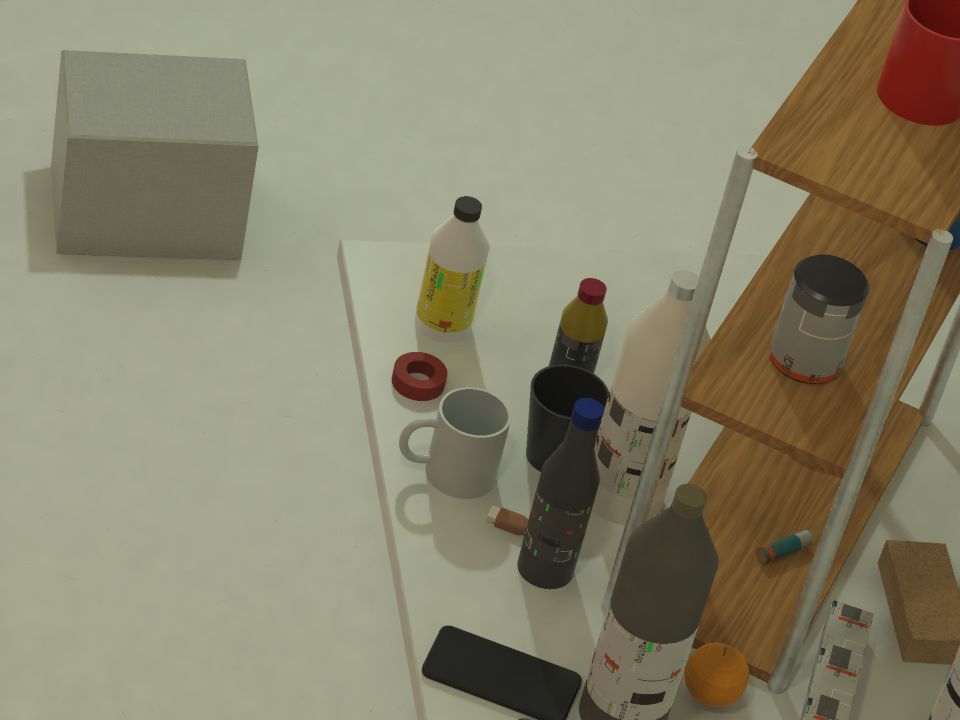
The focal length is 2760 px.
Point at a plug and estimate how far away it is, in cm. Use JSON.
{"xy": [507, 520], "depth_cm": 290.5}
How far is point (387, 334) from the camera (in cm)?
311.4
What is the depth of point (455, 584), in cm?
284.4
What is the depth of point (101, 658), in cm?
365.9
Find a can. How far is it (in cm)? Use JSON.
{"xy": [818, 319], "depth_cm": 264.0}
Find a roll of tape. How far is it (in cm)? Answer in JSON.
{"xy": [416, 385], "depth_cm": 303.1}
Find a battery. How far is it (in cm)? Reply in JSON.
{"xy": [784, 547], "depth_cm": 292.5}
